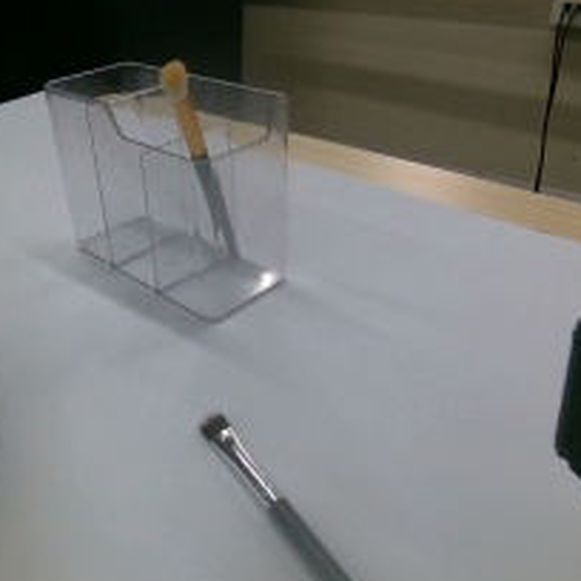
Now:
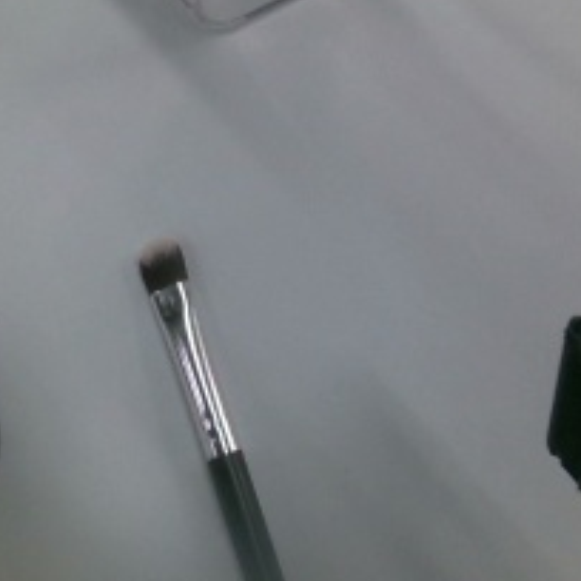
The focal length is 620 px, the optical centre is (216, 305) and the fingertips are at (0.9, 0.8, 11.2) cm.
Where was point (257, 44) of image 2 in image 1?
[237, 325]
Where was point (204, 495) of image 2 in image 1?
[269, 535]
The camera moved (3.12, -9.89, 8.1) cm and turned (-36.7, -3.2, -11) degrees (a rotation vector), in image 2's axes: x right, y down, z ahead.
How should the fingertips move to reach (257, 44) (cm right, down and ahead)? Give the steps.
Same point in image 1: (237, 325)
Lens distortion: small
Without the rotation = (237, 325) rotated by (36.7, 3.2, 11) degrees = (321, -115)
Disparity in y = -115 - 44 = -159 px
Pixels from centre = -115 - 305 = -420 px
Depth = (focal length · move down - pixels from centre · move ahead) / disparity = (620 · (-9.89) - (-420) · 8.1) / (-159) = (-6131.8 - (-3402)) / (-159) = -2729.8 / (-159) = 17.2 cm
Right of the camera = (x - centre x) · depth / focal length = (257 - 216) · 17.2 / 620 = 1.1 cm
Down from the camera = (y - centre y) · depth / focal length = (44 - 305) · 17.2 / 620 = -7.2 cm
Offset = (right, down, depth) - fingertips = (1.1, -7.2, 17.2) - (0.9, 0.8, 11.2) = (0.2, -8.0, 6.0) cm
Would the fingertips close on that exact spot? no
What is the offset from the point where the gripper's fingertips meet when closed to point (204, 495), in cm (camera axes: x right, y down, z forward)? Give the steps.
Same point in image 1: (269, 535)
Lens distortion: small
Without the rotation = (269, 535) rotated by (36.7, 3.2, 11) degrees = (298, 135)
Disparity in y = 135 - 495 = -360 px
Pixels from centre = 135 - 305 = -170 px
Depth = (focal length · move down - pixels from centre · move ahead) / disparity = (620 · (-9.89) - (-170) · 8.1) / (-360) = (-6131.8 - (-1377)) / (-360) = -4754.8 / (-360) = 13.2 cm
Right of the camera = (x - centre x) · depth / focal length = (204 - 216) · 13.2 / 620 = -0.3 cm
Down from the camera = (y - centre y) · depth / focal length = (495 - 305) · 13.2 / 620 = 4.0 cm
Offset = (right, down, depth) - fingertips = (-0.3, 4.0, 13.2) - (0.9, 0.8, 11.2) = (-1.2, 3.2, 2.0) cm
Would the fingertips close on that exact spot? no
